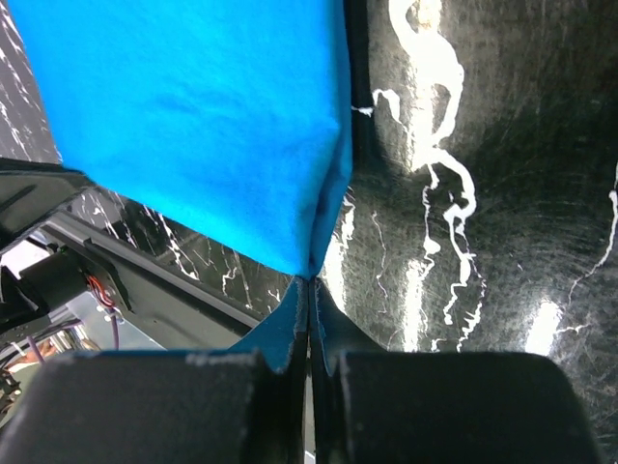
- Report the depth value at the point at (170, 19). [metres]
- 0.165 m
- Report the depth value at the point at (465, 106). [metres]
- 0.118 m
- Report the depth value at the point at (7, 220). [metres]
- 0.267 m
